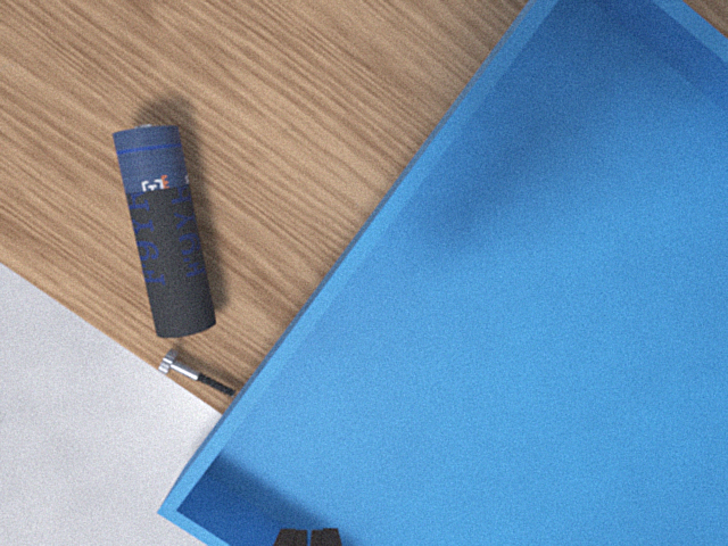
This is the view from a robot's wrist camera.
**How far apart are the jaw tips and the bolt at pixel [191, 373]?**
~4.3in

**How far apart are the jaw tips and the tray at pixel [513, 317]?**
~4.6in

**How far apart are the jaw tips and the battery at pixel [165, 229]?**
~4.4in

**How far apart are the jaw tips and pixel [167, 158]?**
~4.9in

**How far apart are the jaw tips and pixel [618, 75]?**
~6.7in

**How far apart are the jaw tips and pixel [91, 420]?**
~5.6in

